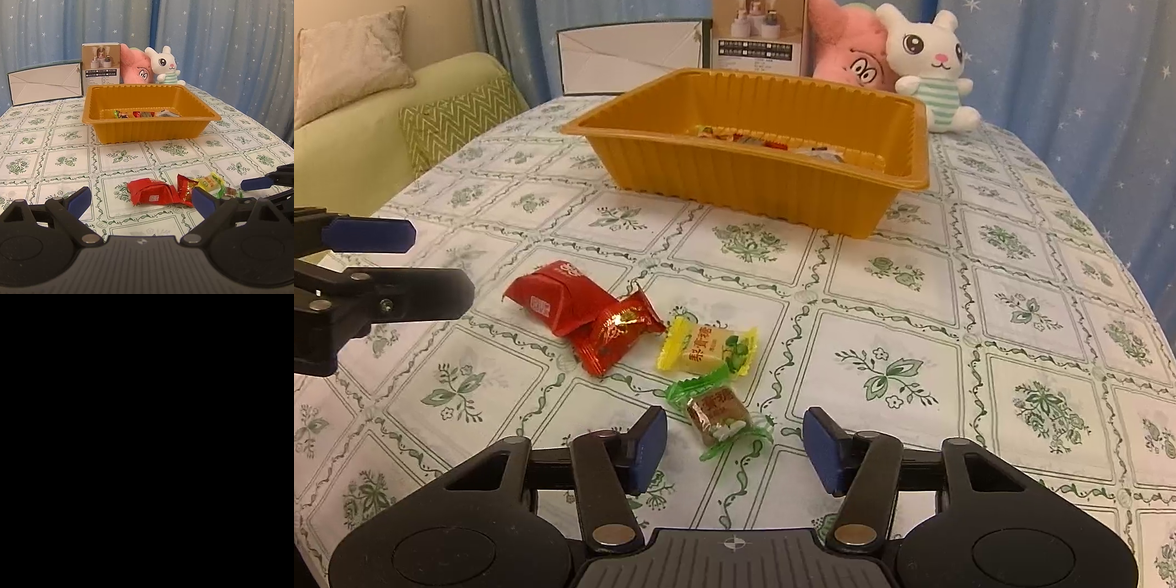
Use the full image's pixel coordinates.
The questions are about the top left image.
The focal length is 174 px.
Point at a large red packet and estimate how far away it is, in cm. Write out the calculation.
Location: (153, 192)
Edges: (129, 191), (176, 191)
Apparent size = 176 − 129 = 47 px
Physical size ≈ 6.3 cm
Distance from the camera = focal length × physical size / apparent size = 174 × 6.3 / 47 = 23.3 cm
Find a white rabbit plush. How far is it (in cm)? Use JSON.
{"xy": [165, 66], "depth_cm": 58.4}
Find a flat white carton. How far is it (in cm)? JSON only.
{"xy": [44, 82], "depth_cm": 49.3}
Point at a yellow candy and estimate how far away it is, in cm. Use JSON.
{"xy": [210, 182], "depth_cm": 24.9}
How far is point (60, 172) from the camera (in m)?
0.261
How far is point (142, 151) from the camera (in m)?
0.327
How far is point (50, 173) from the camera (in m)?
0.257
